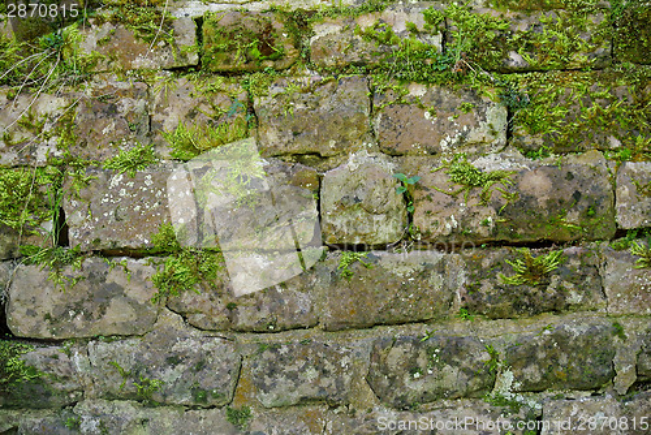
> How far into the scene is the weathered stone block at (513, 201), counting from the camera? (in cm)
110.1
> How far is the clump of green vegetation at (203, 137) from me, looking through this camera? (in cm)
114.0
> Estimate depth: the green weed growing in wall at (531, 267). (in cm)
109.9
> Work out how far the point at (314, 115) is from the camera's viewpoint. (in cm)
112.8
